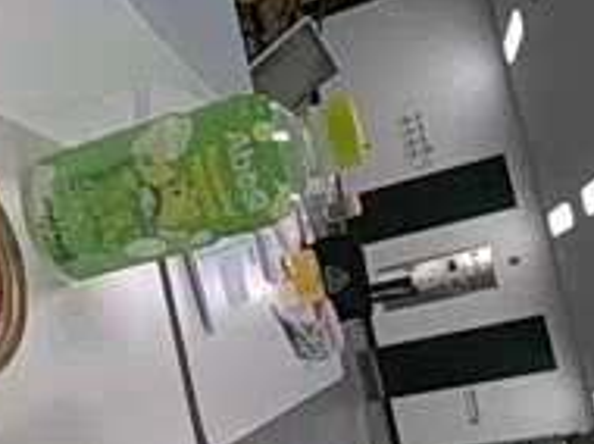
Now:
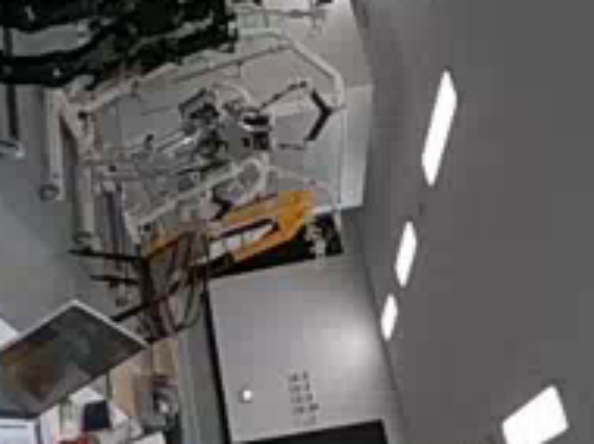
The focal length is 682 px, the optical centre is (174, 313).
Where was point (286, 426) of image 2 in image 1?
[398, 173]
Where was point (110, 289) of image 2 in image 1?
hidden
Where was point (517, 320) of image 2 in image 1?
out of view
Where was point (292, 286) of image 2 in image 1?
[406, 14]
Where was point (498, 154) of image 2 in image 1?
out of view
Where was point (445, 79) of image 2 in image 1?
out of view
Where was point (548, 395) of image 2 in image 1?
out of view
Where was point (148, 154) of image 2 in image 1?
out of view
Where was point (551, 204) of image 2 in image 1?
out of view
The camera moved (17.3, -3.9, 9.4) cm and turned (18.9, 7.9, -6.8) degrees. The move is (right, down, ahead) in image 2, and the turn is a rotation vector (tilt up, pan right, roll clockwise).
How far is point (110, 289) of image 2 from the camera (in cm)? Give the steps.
Match in image 1: hidden, so can't triangulate
Estimated depth ≈ 466.2 cm
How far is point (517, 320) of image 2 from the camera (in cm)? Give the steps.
Match in image 1: out of view, so can't triangulate
Estimated depth ≈ 413.8 cm
